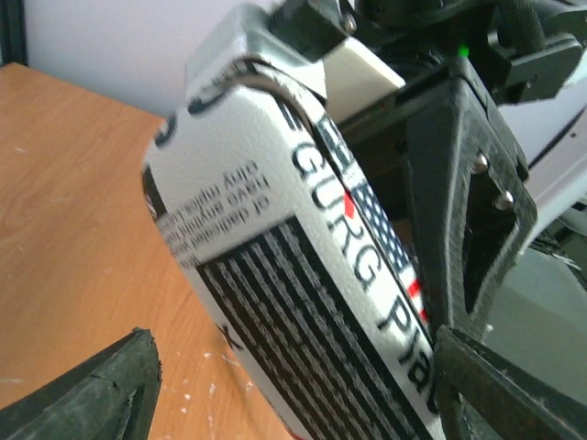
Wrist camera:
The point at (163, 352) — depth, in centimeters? 35 cm
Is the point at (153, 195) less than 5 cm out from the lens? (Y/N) N
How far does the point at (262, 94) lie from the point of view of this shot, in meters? 0.08 m
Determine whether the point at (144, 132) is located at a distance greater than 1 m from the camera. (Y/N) N
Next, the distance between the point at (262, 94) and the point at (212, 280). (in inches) 2 in
